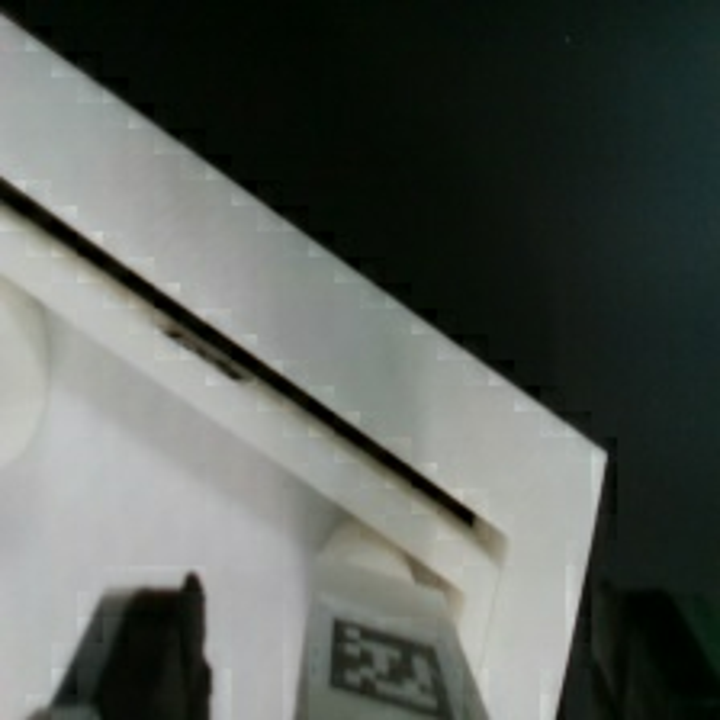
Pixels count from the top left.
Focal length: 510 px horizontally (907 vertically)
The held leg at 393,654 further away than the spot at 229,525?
no
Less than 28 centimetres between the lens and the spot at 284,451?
yes
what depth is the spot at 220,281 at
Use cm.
12.1 centimetres
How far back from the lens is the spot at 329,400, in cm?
12.3 centimetres
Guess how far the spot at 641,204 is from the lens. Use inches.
6.1 inches
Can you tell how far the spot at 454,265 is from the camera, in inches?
6.0 inches
